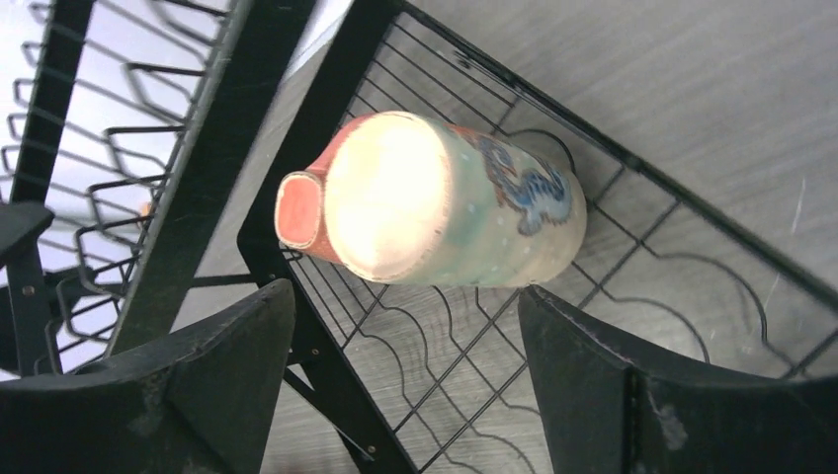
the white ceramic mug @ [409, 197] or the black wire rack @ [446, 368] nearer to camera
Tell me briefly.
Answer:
The white ceramic mug is closest.
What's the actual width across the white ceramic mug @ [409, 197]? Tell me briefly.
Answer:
The white ceramic mug @ [409, 197]: about 6.8 centimetres.
